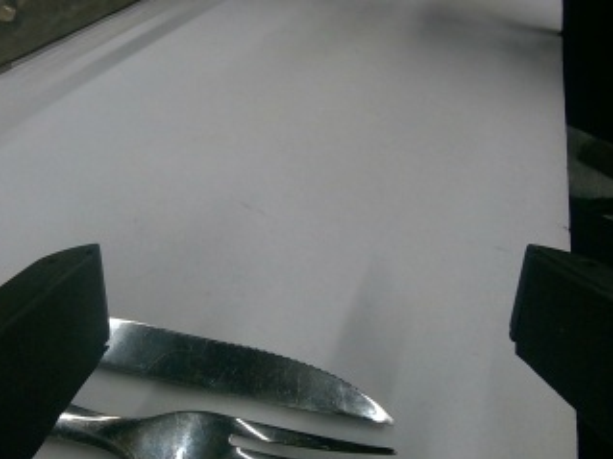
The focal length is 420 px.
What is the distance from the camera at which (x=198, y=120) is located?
0.625ft

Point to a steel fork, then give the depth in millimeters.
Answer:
[218, 434], 111 millimeters

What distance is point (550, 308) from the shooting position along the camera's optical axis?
76 millimetres

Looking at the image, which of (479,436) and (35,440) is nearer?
(35,440)

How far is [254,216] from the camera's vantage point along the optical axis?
164 millimetres

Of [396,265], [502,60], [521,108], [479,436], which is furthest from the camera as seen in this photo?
[502,60]

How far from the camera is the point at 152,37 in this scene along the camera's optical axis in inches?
8.79

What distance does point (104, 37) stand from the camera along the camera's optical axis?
8.36 inches

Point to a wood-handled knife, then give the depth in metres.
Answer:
(237, 371), 0.122 metres

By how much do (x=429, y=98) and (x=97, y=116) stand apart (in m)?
0.184

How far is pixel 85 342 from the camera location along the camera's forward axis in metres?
0.078

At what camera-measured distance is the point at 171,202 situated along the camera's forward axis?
157mm

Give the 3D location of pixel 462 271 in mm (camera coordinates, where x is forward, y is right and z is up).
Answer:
(174, 62, -17)

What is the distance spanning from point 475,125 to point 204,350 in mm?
202

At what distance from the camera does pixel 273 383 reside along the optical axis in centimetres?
12.3

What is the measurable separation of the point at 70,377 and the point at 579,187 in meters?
1.596

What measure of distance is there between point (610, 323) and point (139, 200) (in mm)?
142

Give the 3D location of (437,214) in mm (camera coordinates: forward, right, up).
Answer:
(192, 58, 7)

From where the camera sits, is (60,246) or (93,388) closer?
(93,388)
